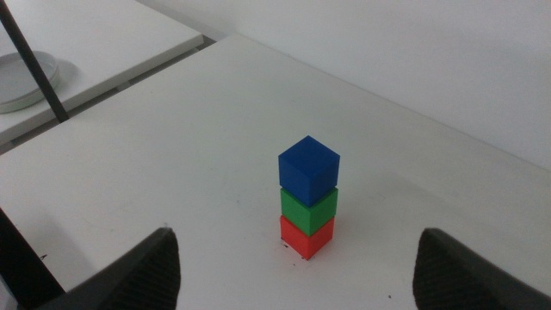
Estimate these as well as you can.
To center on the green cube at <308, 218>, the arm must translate right.
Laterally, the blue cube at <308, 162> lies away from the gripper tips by 0.028 meters right.
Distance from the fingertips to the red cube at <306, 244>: 0.379 meters.
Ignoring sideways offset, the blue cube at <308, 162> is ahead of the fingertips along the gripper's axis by 0.293 meters.
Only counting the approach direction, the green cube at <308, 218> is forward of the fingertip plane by 0.295 meters.
